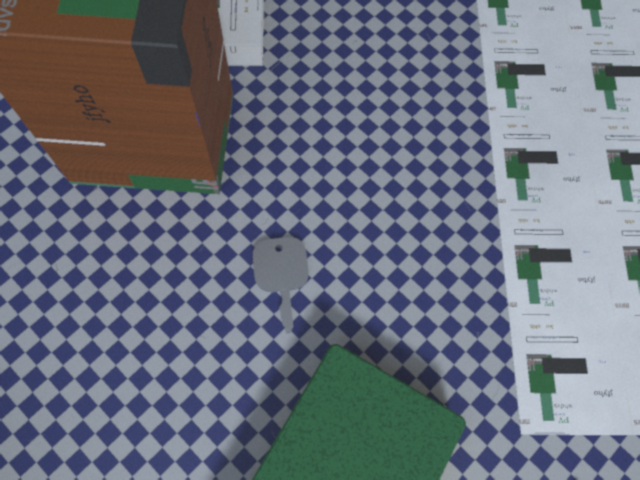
I want to know how far pixel (383,166) is from the camera.
36.0 cm

Length of the straight line joining the key at (281,271) and pixel (512,299)?
11.9 cm

Is the camera closer to pixel (173,77) than to the key at (281,271)?
yes

Pixel (246,424) is how far from the camera?
31.0 cm

If you measured straight from pixel (203,23) to pixel (393,56) with a ruler, what would you get?
14.6 cm

Could you figure out which of pixel (512,299) and pixel (203,23) is farther away?
pixel (512,299)

Given 80 cm, is pixel (294,215) nearer the camera than that?
yes

Camera distance of pixel (393,56)?
38.6 cm

